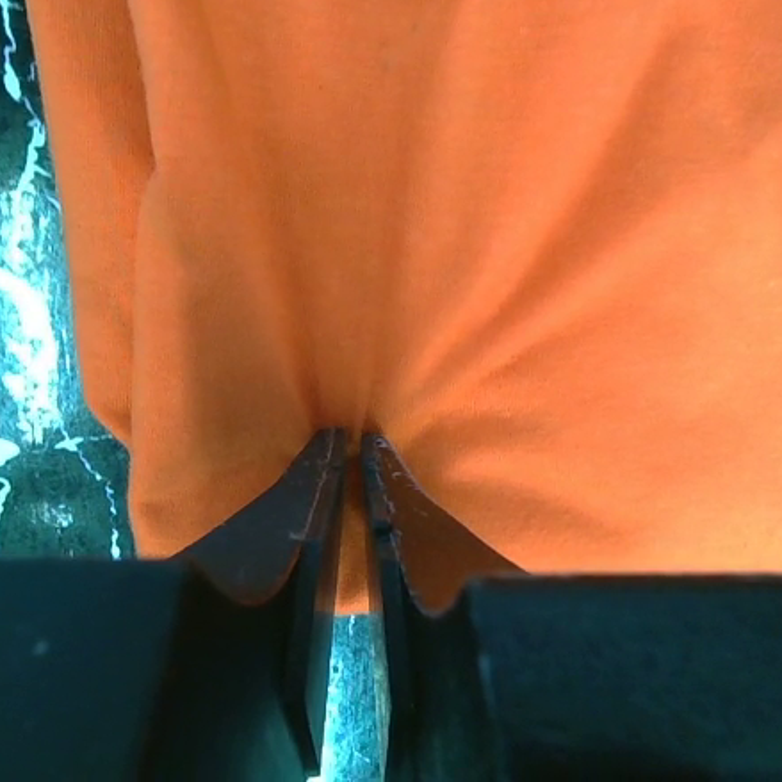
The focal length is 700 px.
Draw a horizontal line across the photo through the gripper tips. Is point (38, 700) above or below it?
Point (38, 700) appears below the gripper tips in the photo.

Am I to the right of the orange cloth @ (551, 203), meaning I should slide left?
nope

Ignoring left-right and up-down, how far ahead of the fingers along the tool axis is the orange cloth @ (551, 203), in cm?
It's 2.6 cm.

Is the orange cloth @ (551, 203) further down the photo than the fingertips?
Nope.

